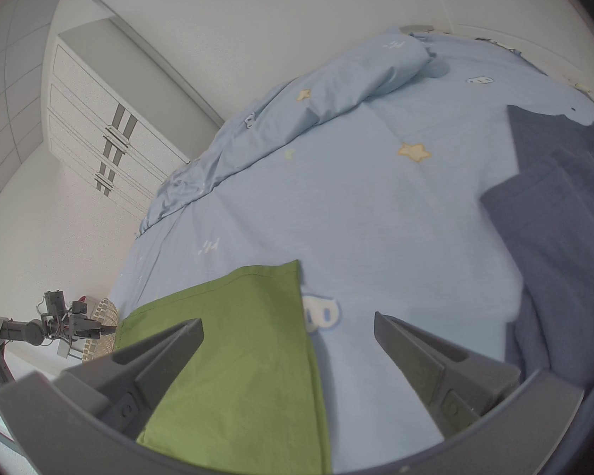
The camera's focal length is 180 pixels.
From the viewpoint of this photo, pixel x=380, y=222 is 6.1 in away.
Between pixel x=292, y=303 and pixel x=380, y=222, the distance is 4.1 in.
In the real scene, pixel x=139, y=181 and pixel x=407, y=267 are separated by 76.0 in, point to point.
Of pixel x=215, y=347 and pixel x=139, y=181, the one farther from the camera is pixel x=139, y=181.
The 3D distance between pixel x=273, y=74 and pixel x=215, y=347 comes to 58.0 in.
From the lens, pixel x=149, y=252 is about 21.5 in away.
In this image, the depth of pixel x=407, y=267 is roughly 4.9 in.
